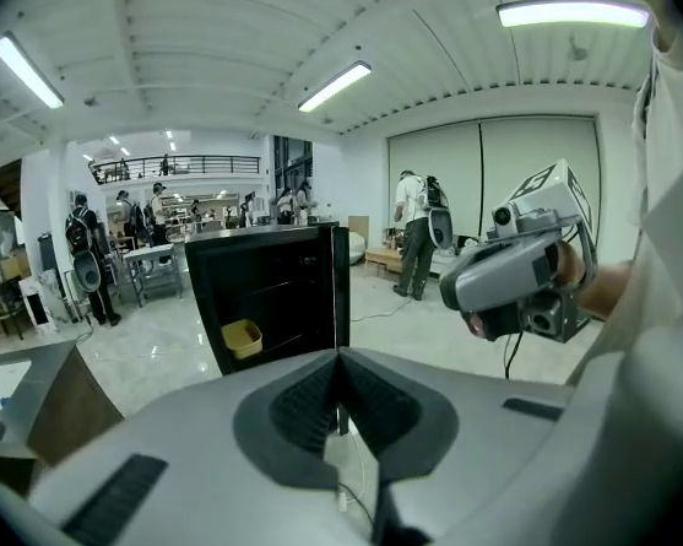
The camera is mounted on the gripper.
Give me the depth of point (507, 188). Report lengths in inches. 81.1 inches
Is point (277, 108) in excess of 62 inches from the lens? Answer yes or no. yes
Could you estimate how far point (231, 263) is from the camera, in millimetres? 484 millimetres
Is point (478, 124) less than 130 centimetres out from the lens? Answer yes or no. no
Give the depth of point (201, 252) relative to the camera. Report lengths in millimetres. 323 millimetres
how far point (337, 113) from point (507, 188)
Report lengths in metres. 3.093 metres
